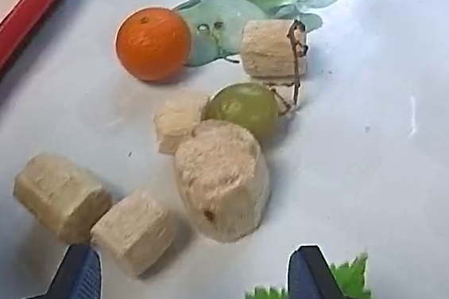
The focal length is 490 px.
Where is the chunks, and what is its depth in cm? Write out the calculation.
Position in the image: (135, 239)
Edge pixels: (114, 260), (161, 202)
Size in pixels = sqrt((161 - 114)^2 + (260 - 202)^2) = 75 px
Actual size: about 2.6 cm
Depth = focal length * actual size / size in pixels = 490 * 2.6 / 75 = 17.0 cm
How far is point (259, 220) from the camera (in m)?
0.178
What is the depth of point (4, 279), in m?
0.187
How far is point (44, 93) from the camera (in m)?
0.252
